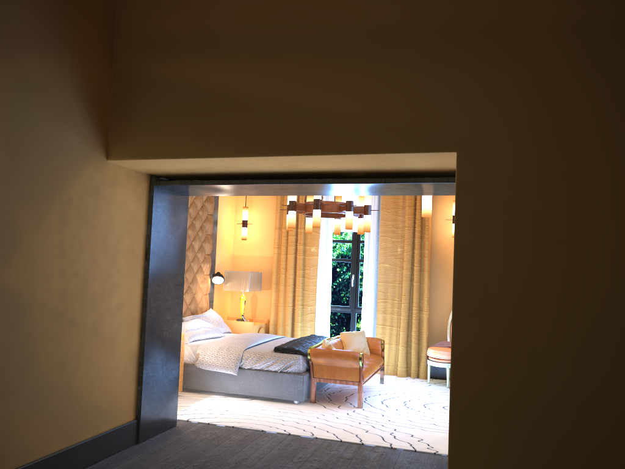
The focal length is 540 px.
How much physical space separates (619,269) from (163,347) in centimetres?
352

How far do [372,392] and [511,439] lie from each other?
12.1 feet

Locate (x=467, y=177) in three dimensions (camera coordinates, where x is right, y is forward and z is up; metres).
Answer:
(0.92, 3.23, 0.41)

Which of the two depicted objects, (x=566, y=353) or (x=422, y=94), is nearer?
(x=566, y=353)

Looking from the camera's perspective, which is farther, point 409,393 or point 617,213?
point 409,393

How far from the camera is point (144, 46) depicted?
13.0 ft

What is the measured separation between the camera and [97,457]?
3.93 m

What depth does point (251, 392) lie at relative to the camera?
237 inches

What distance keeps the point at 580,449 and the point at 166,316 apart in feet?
10.8

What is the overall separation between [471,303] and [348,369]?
294 cm

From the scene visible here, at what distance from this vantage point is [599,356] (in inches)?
117

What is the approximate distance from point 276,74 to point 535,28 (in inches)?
63.9

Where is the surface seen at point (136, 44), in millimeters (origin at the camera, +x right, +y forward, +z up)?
(-1291, 3969, 1473)

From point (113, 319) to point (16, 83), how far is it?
5.84 ft

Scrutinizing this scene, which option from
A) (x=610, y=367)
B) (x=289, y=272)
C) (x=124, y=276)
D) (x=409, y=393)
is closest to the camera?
(x=610, y=367)

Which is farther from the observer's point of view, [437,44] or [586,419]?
[437,44]

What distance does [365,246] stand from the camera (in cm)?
817

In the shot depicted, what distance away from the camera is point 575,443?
2979 mm

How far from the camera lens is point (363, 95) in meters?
3.45

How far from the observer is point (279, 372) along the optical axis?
5.96 m

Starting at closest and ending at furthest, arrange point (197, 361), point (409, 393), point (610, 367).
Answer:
point (610, 367) < point (197, 361) < point (409, 393)

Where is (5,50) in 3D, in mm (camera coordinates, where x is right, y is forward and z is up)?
(-1759, 3098, 1119)

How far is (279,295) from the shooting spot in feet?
27.5
